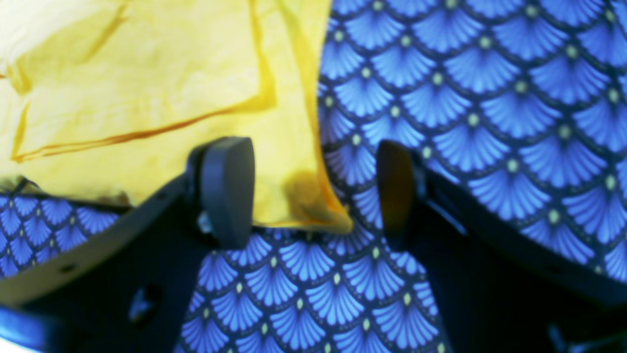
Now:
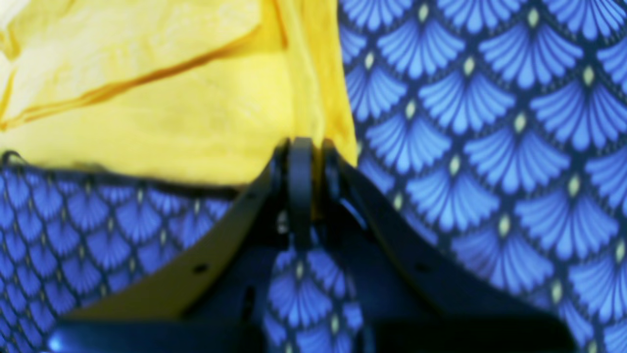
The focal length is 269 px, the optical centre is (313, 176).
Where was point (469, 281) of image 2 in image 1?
on the gripper
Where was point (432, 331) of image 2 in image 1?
on the gripper
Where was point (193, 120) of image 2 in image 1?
hidden
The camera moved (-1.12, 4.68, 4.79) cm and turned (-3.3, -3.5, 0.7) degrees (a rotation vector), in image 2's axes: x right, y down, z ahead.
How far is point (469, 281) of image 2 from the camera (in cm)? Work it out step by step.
Same point in image 1: it moves with the camera, so can't triangulate
Depth ~ 5.5 cm
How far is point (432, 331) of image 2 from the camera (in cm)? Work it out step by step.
Same point in image 1: it moves with the camera, so can't triangulate
Depth ~ 3.9 cm
